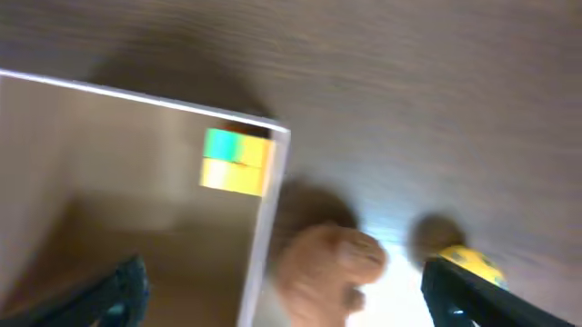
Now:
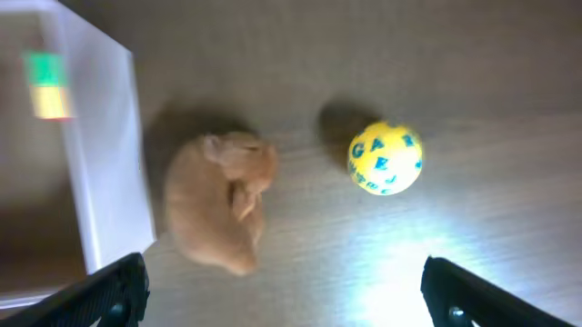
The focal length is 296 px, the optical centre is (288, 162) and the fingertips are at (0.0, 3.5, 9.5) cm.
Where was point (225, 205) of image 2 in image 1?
[340, 303]
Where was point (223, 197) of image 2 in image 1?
[338, 294]
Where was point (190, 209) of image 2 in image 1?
[314, 303]
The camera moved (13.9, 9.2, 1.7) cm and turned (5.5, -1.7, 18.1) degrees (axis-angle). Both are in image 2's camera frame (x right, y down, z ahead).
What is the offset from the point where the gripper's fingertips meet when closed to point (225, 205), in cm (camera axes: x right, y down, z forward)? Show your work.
In image 1: (340, 303)
Lens distortion: small
Without the rotation = (340, 303) rotated by (-5.5, 1.7, -18.1) degrees = (400, 314)
Shift in x = 400 - 225 = 175 px
Pixels from centre = 400 - 288 = 112 px
Depth = (focal length · move right - pixels from centre · move ahead) / shift = (296 · 13.9 - 112 · 1.7) / 175 = (4114.4 - 190.4) / 175 = 3924 / 175 = 22.4 cm
Right of the camera = (x - centre x) · depth / focal length = (225 - 288) · 22.4 / 296 = -4.8 cm
Down from the camera = (y - centre y) · depth / focal length = (205 - 162) · 22.4 / 296 = 3.3 cm
Offset = (right, down, depth) - fingertips = (-4.8, 3.3, 22.4) - (0.0, 3.5, 9.5) = (-4.8, -0.2, 12.9) cm
Would the fingertips close on that exact spot? no
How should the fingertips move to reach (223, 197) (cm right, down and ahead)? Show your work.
In image 1: (338, 294)
Lens distortion: small
Without the rotation = (338, 294) rotated by (-5.5, 1.7, -18.1) degrees = (395, 305)
Shift in x = 395 - 223 = 172 px
Pixels from centre = 395 - 288 = 107 px
Depth = (focal length · move right - pixels from centre · move ahead) / shift = (296 · 13.9 - 107 · 1.7) / 172 = (4114.4 - 181.9) / 172 = 3932.5 / 172 = 22.9 cm
Right of the camera = (x - centre x) · depth / focal length = (223 - 288) · 22.9 / 296 = -5.0 cm
Down from the camera = (y - centre y) · depth / focal length = (197 - 162) · 22.9 / 296 = 2.7 cm
Offset = (right, down, depth) - fingertips = (-5.0, 2.7, 22.9) - (0.0, 3.5, 9.5) = (-5.0, -0.8, 13.4) cm
Would the fingertips close on that exact spot? no
